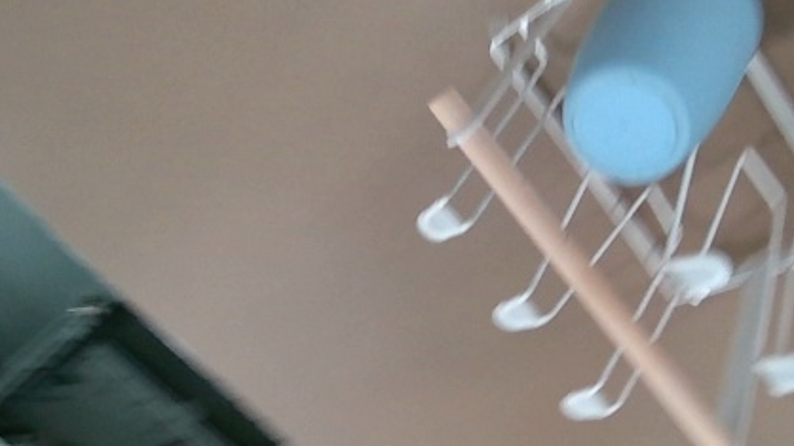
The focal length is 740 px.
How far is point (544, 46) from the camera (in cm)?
45.9
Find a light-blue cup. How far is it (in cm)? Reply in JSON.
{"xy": [663, 63], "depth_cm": 28.1}
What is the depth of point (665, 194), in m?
0.49
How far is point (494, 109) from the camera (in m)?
0.51
